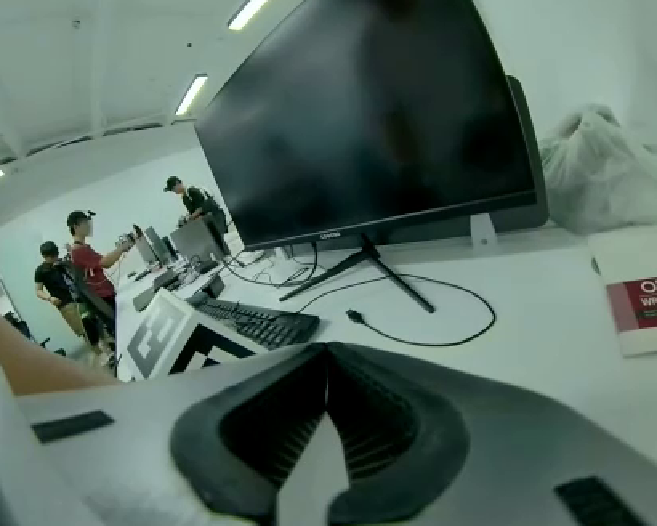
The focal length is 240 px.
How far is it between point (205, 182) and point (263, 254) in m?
3.996

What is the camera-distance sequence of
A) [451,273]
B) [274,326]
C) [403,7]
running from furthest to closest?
[274,326]
[451,273]
[403,7]

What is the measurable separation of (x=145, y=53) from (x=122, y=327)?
10.763 feet

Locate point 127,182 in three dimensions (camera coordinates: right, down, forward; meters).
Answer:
(-3.376, -1.215, 3.210)

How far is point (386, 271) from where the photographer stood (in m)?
0.408

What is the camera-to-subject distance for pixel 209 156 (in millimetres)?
507

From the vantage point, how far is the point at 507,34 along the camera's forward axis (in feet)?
2.377

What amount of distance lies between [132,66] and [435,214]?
3941 mm

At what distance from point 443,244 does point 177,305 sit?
0.419 meters

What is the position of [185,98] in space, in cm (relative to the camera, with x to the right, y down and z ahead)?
(-202.9, -219.7, 258.2)

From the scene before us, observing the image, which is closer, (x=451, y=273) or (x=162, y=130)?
(x=451, y=273)

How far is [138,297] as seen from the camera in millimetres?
1133

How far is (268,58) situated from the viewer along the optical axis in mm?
288

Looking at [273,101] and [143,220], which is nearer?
[273,101]

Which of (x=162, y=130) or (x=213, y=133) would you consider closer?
(x=213, y=133)

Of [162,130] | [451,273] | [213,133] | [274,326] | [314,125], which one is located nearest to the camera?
[314,125]

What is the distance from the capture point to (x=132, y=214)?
329.4 cm

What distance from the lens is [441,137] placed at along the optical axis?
0.760ft

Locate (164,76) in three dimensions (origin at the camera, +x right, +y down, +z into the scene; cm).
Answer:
(-242.8, -258.6, 245.3)

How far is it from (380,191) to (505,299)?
21.0cm

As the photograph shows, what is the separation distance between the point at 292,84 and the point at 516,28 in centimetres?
139.0

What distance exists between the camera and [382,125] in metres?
0.262

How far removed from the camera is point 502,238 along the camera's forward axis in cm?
35.2
